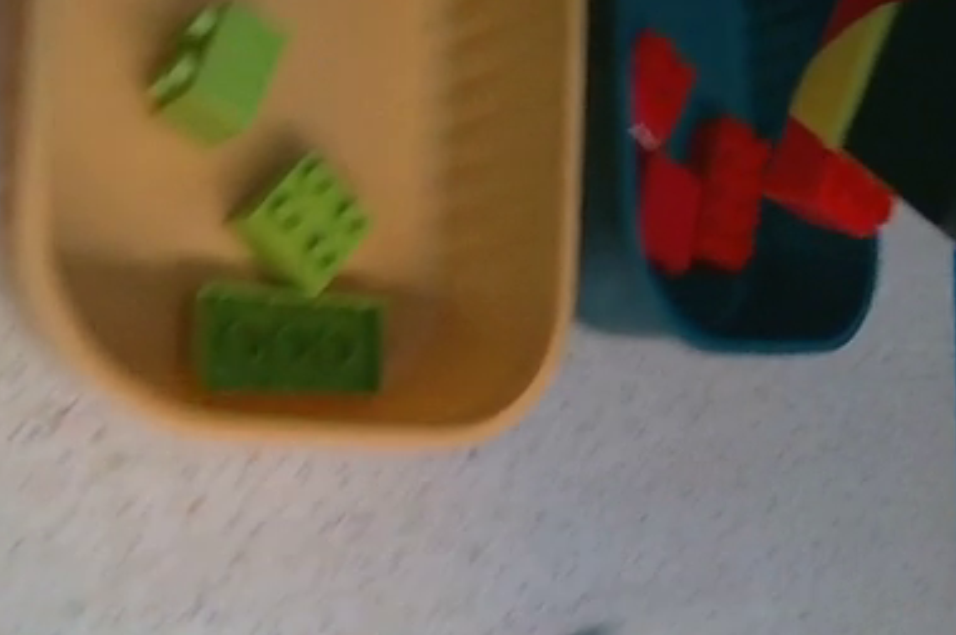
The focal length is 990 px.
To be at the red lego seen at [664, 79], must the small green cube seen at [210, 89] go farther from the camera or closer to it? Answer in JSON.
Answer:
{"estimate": "farther"}
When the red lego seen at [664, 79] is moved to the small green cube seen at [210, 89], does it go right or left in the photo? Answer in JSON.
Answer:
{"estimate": "left"}
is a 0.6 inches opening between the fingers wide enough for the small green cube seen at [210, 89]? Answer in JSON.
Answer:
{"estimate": false}
